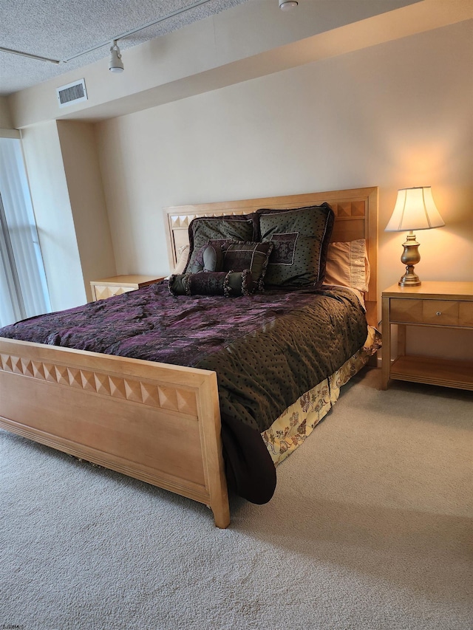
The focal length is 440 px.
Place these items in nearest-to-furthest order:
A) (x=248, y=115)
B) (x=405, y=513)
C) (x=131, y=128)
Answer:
(x=405, y=513)
(x=248, y=115)
(x=131, y=128)

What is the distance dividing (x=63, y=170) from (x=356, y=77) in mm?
2756

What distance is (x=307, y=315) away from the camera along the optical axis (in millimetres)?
2393

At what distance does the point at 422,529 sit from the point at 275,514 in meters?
0.55

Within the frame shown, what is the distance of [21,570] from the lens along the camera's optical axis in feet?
5.25

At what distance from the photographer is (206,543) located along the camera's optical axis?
165 cm

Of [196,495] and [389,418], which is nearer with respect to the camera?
[196,495]

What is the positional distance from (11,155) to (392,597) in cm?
472

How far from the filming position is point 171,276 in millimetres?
3174

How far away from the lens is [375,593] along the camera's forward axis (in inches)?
54.1

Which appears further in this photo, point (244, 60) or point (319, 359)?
point (244, 60)

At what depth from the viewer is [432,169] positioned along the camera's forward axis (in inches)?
109

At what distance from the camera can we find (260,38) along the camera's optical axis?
2.71 m

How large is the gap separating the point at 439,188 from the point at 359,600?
2.38m

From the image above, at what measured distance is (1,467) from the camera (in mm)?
2299

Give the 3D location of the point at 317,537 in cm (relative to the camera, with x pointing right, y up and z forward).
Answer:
(30, -83, 164)

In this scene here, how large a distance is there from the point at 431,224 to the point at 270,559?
199cm

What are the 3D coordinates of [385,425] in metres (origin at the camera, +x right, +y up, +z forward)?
(0.81, -0.60, 2.40)

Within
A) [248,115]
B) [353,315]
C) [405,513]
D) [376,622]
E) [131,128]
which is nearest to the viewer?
[376,622]

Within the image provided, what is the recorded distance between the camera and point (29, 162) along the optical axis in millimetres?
4395

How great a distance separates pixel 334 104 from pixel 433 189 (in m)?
0.90

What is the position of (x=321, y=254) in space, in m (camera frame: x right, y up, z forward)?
(0.57, 0.41, 2.98)

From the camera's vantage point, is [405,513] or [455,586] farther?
[405,513]
